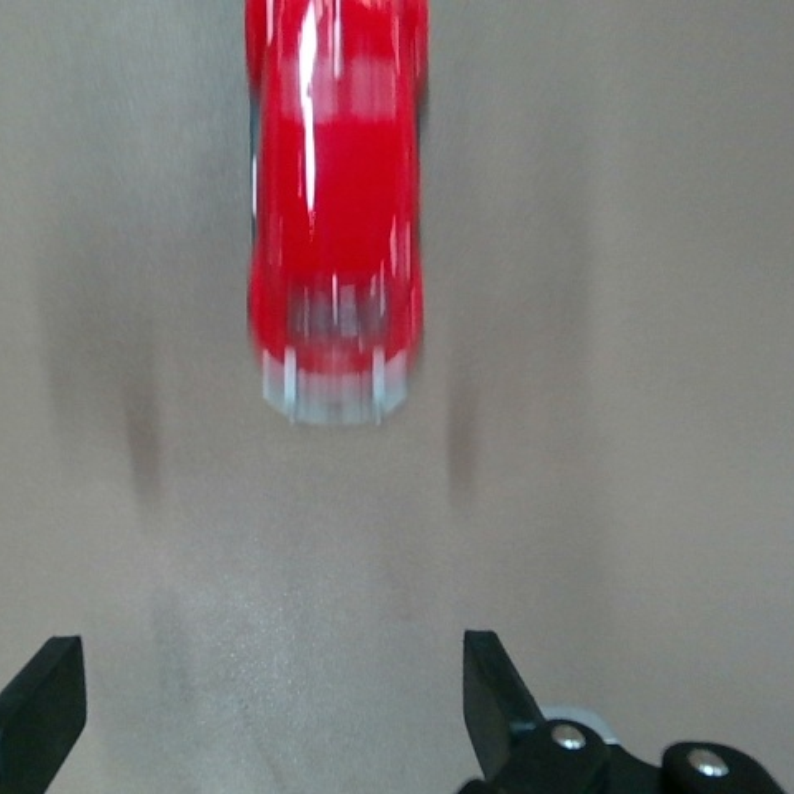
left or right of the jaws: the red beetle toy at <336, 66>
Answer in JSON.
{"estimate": "right"}
